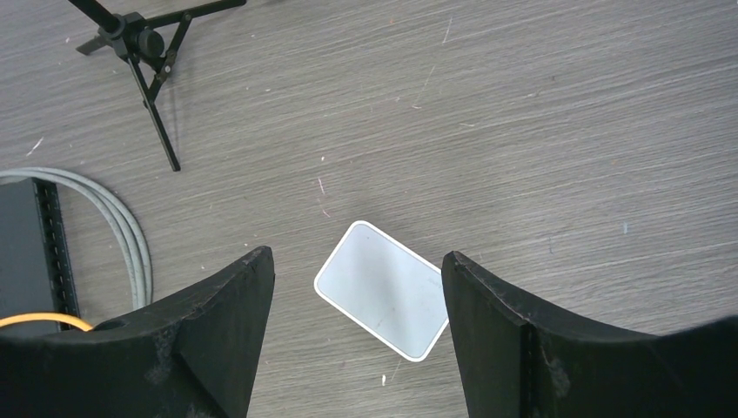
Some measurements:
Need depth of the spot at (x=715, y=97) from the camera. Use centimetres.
Approximately 30.3 centimetres
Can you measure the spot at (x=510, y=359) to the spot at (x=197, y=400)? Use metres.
Approximately 0.069 metres
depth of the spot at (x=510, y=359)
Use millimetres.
Approximately 82 millimetres
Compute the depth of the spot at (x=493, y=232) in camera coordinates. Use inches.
Approximately 12.1 inches
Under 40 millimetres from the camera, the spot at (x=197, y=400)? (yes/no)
No
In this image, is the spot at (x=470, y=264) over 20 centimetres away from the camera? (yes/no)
No
